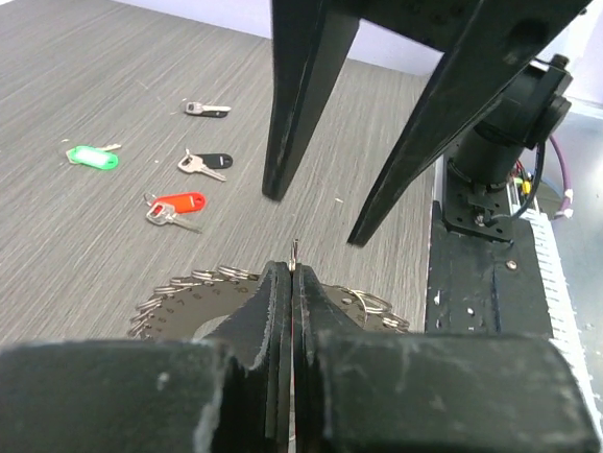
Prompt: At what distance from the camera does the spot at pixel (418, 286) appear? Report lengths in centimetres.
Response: Roughly 35.3 centimetres

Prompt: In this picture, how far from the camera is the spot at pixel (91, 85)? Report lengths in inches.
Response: Roughly 20.0 inches

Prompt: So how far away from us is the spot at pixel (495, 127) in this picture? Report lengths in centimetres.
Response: Roughly 39.0 centimetres

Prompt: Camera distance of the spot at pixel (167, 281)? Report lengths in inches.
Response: Roughly 12.7 inches

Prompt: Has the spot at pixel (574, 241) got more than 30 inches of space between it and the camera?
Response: No

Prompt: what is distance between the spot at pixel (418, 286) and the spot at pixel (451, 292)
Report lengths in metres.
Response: Roughly 0.028 metres

